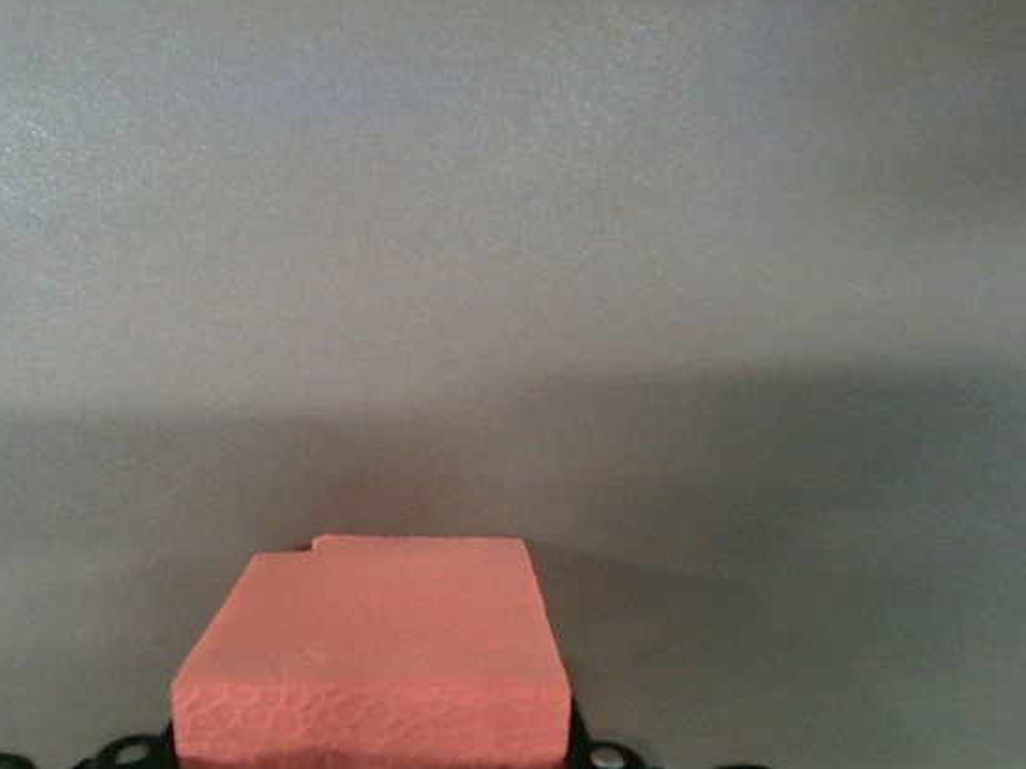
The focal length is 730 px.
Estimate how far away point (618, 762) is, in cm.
11.2
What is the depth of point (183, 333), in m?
0.15
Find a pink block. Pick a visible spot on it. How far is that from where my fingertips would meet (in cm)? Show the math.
Where the fingertips would meet: at (389, 710), depth ~ 16.4 cm
Pink block: at (374, 695), depth ~ 10.9 cm
Forward = object depth - fingertip depth = 10.9 - 16.4 = -5.5 cm
Right of the fingertips ~ 0.1 cm
Down from the fingertips ~ -2.3 cm
Distance = sqrt(forward**2 + right**2 + down**2) = sqrt((-5.5)**2 + 0.1**2 + (-2.3)**2) = 6.0 cm
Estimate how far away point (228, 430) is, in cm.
15.6
